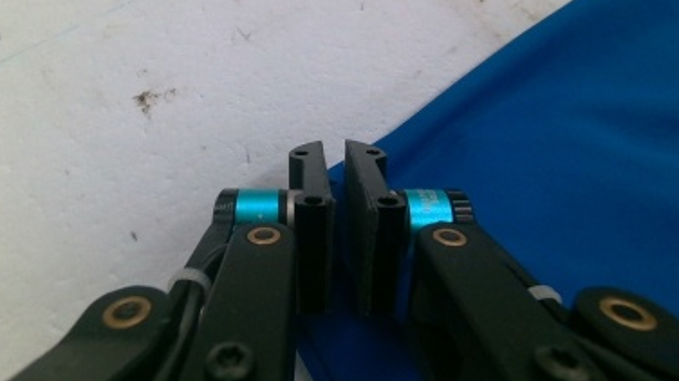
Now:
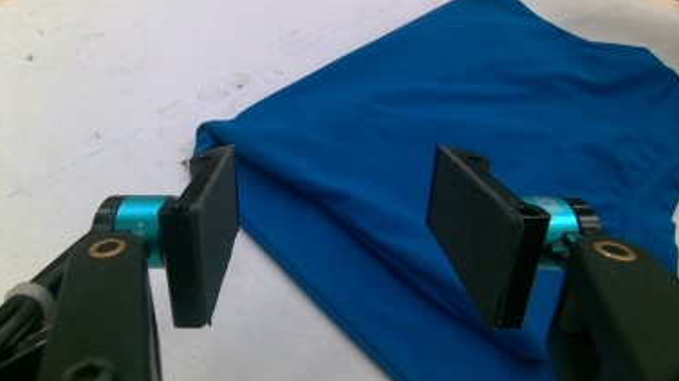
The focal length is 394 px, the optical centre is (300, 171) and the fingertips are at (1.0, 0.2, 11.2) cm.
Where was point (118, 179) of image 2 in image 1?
[24, 123]
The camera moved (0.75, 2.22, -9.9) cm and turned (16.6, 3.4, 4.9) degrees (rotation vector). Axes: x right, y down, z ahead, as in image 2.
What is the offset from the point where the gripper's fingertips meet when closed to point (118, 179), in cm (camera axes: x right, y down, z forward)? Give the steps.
Match in image 1: (24, 123)
Lens distortion: small
Without the rotation = (24, 123) rotated by (-16.6, -3.4, -4.9) degrees = (-16, 265)
Parallax in x = -16 − 118 = -134 px
Pixels from centre = -16 − 300 = -316 px
Depth = (focal length × move right − pixels from centre × move ahead) / parallax = (394 × 0.75 − (-316) × (-9.9)) / (-134) = (295.5 − 3128.4) / (-134) = -2832.9 / (-134) = 21.1 cm
Right of the camera = (x − centre x) × depth / focal length = (118 − 300) × 21.1 / 394 = -9.7 cm
Down from the camera = (y − centre y) × depth / focal length = (179 − 171) × 21.1 / 394 = 0.4 cm
Offset = (right, down, depth) − fingertips = (-9.7, 0.4, 21.1) − (1.0, 0.2, 11.2) = (-10.7, 0.2, 9.9) cm
Would the fingertips close on that exact spot? no
